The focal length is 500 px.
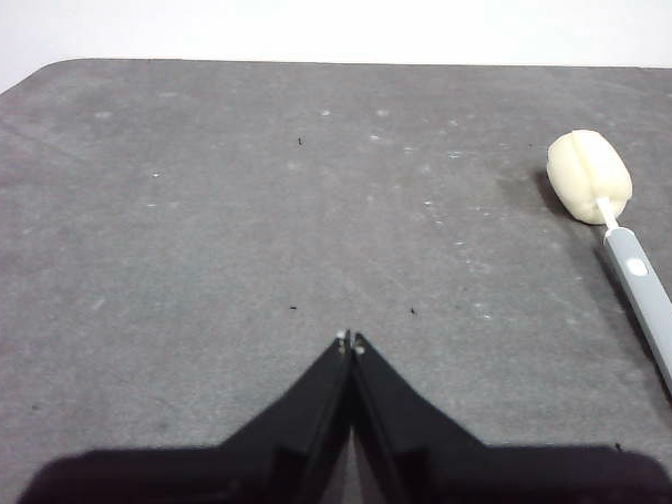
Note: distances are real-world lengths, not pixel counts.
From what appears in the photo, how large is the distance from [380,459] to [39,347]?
0.251 m

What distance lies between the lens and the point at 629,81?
2.222ft

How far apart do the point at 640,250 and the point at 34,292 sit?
38.0 cm

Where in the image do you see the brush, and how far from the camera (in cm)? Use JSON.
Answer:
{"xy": [641, 281], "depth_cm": 30.2}

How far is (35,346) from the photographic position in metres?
0.275

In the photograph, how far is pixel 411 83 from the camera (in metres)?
0.651

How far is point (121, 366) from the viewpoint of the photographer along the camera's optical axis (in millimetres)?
265

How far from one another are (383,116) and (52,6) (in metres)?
0.461

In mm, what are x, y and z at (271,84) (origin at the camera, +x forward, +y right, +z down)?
(633, -80, -210)

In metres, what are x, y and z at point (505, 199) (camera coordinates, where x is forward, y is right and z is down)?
(0.415, 0.141, -0.043)

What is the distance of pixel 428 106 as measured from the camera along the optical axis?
58.5cm

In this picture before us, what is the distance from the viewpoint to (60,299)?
305mm

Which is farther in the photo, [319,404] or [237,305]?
[237,305]

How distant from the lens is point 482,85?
2.131ft

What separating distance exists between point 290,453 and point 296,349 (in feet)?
0.697

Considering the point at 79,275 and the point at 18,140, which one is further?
the point at 18,140

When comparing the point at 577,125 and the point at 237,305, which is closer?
the point at 237,305

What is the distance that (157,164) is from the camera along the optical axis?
45.0 cm
